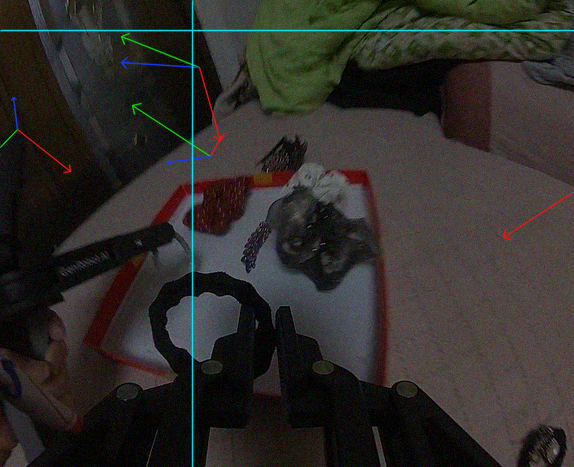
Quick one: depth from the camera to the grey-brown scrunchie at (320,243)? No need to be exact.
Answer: Roughly 22 cm from the viewpoint.
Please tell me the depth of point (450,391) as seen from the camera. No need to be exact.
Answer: That's 15 cm.
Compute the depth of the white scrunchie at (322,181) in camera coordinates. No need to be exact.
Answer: The camera is 31 cm from the white scrunchie at (322,181).
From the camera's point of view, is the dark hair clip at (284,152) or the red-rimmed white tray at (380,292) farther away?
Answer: My answer is the dark hair clip.
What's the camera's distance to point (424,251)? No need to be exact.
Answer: 26 cm from the camera.
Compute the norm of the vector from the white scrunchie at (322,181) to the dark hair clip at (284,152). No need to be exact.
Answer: 11 cm
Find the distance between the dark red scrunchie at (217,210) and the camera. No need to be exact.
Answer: Approximately 30 cm.
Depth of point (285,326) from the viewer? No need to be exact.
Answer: 10 cm.
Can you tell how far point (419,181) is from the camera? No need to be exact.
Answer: I'd estimate 34 cm.
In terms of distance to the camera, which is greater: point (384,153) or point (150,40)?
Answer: That's point (150,40).
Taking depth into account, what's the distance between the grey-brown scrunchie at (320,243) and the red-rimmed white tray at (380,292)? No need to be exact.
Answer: It's about 6 cm.
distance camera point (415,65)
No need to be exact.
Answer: 44 cm from the camera.
